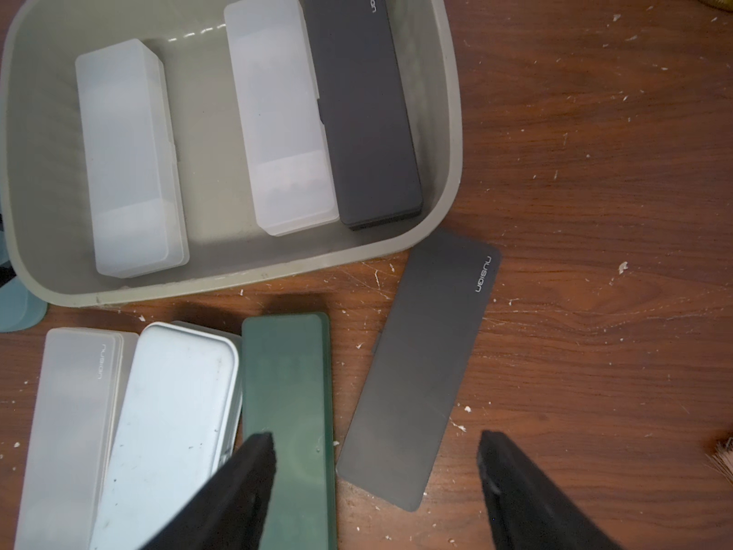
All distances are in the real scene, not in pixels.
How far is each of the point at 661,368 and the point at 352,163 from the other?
0.289 metres

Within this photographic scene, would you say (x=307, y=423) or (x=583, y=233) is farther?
(x=583, y=233)

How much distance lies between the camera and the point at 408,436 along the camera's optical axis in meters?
0.234

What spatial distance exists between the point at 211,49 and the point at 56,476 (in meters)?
0.388

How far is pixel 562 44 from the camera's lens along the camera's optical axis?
28.3 centimetres

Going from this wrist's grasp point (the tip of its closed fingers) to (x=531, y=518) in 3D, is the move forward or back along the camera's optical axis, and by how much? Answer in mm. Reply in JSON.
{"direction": "back", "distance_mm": 27}

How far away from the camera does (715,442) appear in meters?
0.239

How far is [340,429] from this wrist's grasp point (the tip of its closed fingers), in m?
0.184

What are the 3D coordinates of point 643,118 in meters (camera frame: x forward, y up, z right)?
(0.270, 0.125, 0.238)

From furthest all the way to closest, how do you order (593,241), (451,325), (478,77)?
(478,77)
(593,241)
(451,325)

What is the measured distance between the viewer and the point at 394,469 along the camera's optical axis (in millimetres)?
232

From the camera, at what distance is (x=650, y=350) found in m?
0.250

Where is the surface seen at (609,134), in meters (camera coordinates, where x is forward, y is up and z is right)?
(0.271, 0.113, 0.209)

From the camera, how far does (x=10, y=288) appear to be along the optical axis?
11.32 inches

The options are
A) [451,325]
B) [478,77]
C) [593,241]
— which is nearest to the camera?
[451,325]

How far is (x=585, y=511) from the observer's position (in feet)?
0.789

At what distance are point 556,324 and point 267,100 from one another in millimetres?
302

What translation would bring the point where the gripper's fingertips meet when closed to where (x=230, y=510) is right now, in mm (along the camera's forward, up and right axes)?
(-28, 3, -29)

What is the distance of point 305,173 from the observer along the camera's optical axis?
0.843 ft

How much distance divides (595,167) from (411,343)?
0.212 metres

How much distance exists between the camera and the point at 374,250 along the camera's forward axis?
0.211 meters

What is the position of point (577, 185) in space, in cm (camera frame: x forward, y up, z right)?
(26.8, 7.1, 18.1)

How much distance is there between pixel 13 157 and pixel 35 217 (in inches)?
1.89

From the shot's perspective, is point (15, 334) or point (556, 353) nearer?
point (556, 353)

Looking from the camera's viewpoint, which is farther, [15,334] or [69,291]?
[15,334]

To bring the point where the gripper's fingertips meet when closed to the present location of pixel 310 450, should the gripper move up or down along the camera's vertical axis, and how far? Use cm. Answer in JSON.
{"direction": "down", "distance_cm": 7.6}

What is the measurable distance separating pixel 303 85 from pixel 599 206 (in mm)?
269
